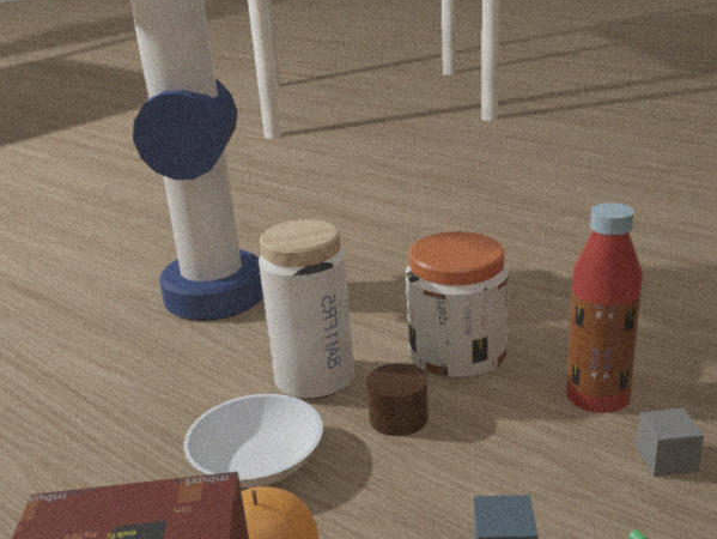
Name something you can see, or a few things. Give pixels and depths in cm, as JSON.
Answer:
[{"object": "jar", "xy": [307, 308], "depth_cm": 62.5}, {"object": "cylinder", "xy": [398, 399], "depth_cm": 60.1}]

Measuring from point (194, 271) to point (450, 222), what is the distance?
341mm

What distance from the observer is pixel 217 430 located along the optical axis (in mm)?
618

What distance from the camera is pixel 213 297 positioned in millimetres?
790

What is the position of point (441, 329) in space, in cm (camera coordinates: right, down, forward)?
(6.8, 5.0, 65.8)

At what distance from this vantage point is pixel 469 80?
5.488ft

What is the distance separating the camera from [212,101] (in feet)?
2.427

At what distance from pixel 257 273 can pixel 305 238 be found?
0.207m

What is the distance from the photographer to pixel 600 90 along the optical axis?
5.045 feet

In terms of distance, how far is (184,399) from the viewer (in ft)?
2.240

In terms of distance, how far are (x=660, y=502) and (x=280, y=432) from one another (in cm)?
28.0

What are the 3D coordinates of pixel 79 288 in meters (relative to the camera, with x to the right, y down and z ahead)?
(-0.305, 0.020, 0.892)

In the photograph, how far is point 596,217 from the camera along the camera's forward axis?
1.877ft

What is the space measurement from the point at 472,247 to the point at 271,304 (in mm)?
174

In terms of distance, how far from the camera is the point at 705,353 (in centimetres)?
68.9
